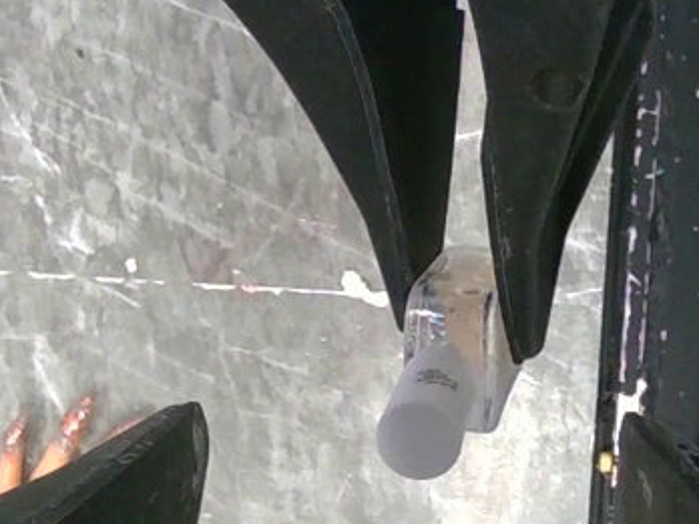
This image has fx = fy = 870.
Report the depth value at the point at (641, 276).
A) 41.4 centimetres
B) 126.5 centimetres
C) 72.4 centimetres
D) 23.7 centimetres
A

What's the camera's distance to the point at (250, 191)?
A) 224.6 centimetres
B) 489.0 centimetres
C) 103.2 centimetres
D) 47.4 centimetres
D

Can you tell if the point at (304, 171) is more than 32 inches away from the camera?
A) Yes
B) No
B

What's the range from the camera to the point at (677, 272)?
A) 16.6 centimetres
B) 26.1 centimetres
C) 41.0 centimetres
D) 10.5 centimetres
C

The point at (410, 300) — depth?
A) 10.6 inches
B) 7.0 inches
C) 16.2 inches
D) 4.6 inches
B

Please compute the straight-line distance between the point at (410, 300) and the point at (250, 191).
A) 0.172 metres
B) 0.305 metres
B

